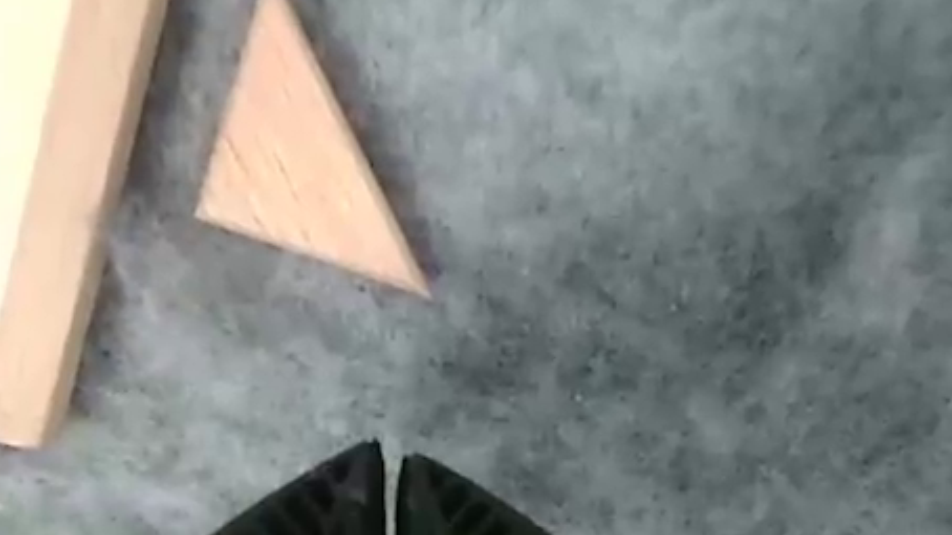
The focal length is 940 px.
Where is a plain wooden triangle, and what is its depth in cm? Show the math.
Position in the image: (300, 158)
Edges: (197, 208), (351, 132)
Size in the image = √((351 − 197)² + (208 − 132)²) = 172 px
True size ≈ 2.4 cm
Depth = focal length × true size / size in the image = 940 × 2.4 / 172 = 13.1 cm
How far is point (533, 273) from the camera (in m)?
0.140
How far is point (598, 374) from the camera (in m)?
0.143
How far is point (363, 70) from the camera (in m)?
0.135
